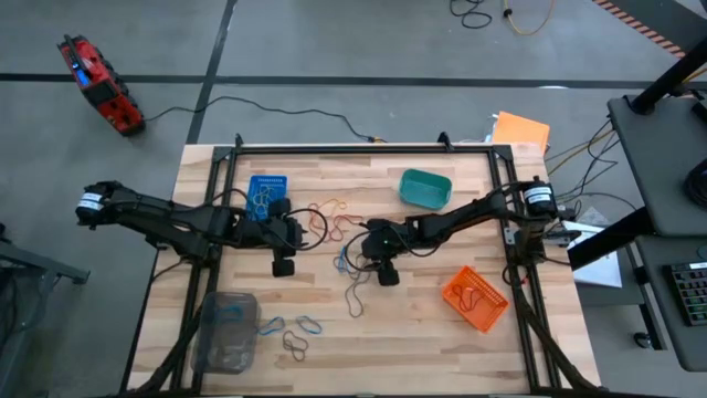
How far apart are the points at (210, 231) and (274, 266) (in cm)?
19.3
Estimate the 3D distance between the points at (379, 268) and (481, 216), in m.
0.332
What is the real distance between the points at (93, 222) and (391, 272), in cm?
68.2
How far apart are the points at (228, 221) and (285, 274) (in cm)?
18.7
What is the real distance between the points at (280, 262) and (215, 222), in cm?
18.6
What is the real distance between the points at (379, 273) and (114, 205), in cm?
61.2
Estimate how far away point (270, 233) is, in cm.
71.3
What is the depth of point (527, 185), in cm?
71.5
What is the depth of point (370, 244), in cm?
90.3
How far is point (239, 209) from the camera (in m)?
0.750
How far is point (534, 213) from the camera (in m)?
0.688
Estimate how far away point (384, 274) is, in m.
0.916
